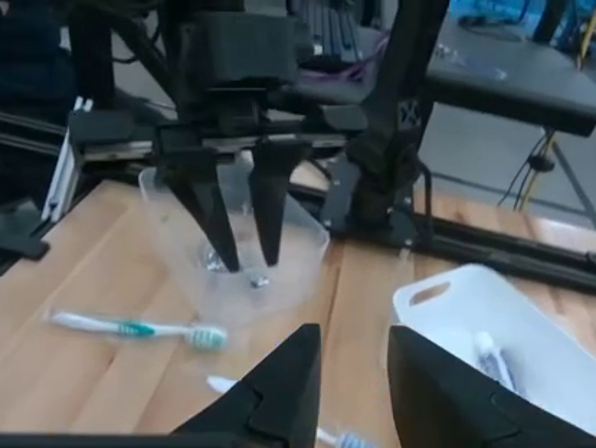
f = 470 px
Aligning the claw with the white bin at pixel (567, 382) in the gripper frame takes 22 cm to the right and 20 cm down.
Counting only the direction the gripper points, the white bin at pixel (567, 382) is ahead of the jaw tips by 27 cm.
